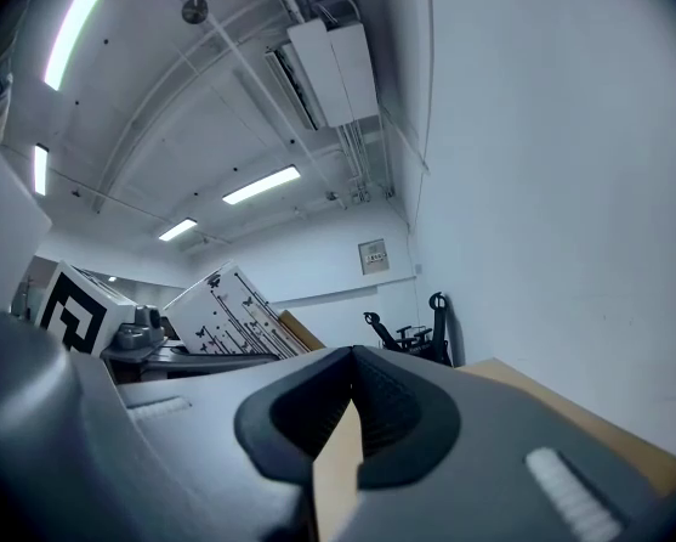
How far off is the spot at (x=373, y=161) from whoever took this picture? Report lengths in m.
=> approximately 2.34 m
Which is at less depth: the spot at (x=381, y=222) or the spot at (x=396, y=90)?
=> the spot at (x=396, y=90)
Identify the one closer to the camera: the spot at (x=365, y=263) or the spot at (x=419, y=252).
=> the spot at (x=419, y=252)
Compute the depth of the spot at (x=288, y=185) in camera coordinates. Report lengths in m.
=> approximately 2.78 m
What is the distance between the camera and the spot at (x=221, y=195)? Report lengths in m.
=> approximately 2.66 m
